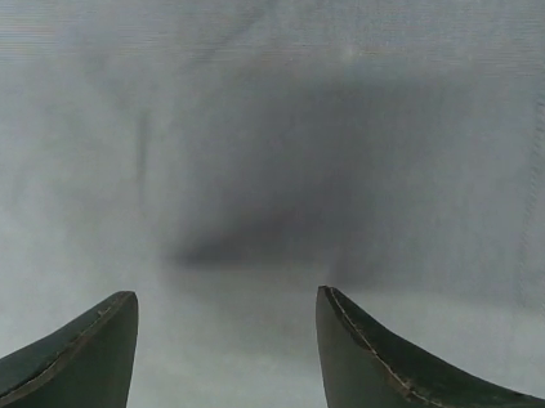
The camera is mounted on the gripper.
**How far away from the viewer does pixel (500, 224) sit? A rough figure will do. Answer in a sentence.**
Relative to the camera, pixel (500, 224) sits at a depth of 6 inches.

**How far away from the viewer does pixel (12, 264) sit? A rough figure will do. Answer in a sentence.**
Relative to the camera, pixel (12, 264) sits at a depth of 7 inches.

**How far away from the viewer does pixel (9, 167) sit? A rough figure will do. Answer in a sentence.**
Relative to the camera, pixel (9, 167) sits at a depth of 6 inches.

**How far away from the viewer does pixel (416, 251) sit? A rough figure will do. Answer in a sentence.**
Relative to the camera, pixel (416, 251) sits at a depth of 6 inches.

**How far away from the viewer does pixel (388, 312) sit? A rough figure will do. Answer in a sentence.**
Relative to the camera, pixel (388, 312) sits at a depth of 7 inches.

